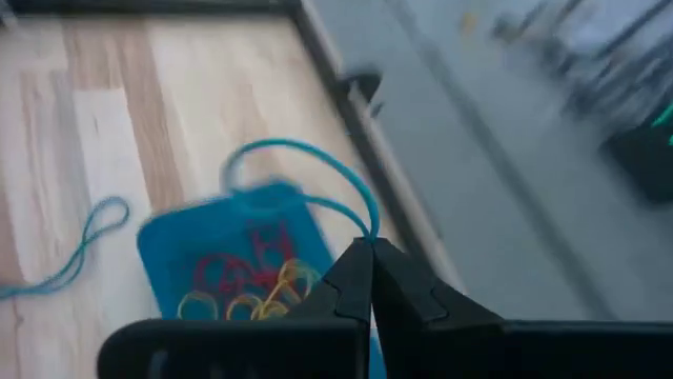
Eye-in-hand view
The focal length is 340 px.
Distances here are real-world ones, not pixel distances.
Prompt: Give an estimate of the distance between the point at 63,35 and the point at 430,98.
Response: 1.79 m

Prompt: How far does the point at 408,46 lie from the point of view of this shot?
Response: 2.08 m

Prompt: How far do you reckon the point at 457,131 is from the point at 167,24?
Response: 1.69 m

Prompt: Determine whether the point at 63,35 or the point at 640,255 is closer to the camera.
Response: The point at 63,35

